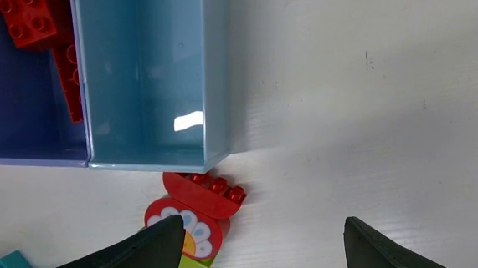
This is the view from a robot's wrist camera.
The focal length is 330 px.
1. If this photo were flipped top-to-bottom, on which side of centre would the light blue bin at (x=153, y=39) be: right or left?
left
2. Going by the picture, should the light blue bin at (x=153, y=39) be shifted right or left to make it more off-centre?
left
